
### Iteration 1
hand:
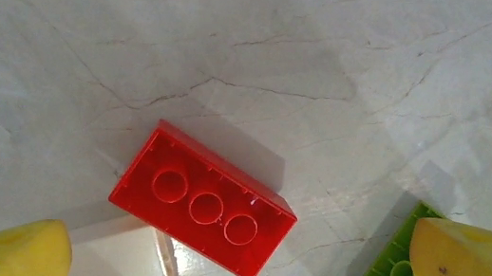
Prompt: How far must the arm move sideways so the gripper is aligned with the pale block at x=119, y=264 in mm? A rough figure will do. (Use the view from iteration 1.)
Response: It comes to 47 millimetres left.


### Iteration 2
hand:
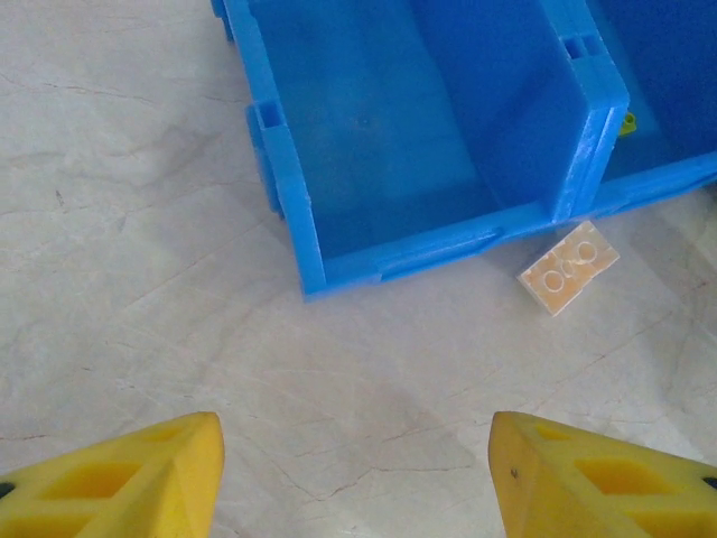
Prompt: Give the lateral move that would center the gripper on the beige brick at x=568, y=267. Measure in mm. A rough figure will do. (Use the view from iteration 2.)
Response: Looks like 136 millimetres right.


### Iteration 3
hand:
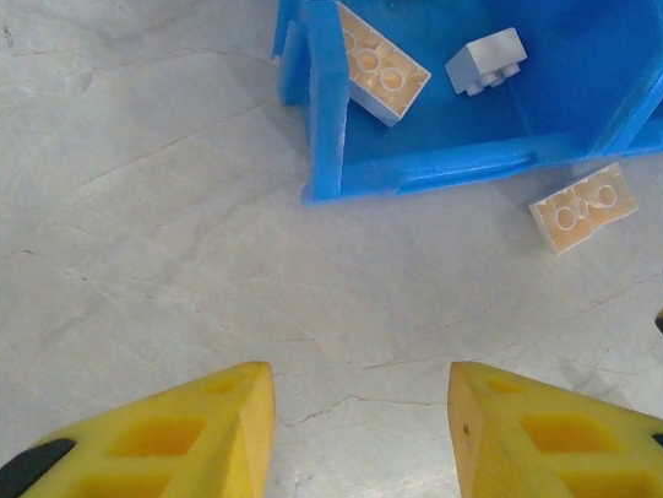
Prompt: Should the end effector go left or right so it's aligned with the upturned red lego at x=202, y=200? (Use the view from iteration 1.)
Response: For the upturned red lego at x=202, y=200, it's left.

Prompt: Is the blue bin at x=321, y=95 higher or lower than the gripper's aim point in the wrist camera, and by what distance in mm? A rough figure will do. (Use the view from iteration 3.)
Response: 35 millimetres up relative to the gripper axis.

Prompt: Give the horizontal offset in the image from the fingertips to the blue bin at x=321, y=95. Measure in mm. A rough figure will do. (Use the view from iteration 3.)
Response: Something like 12 millimetres left.

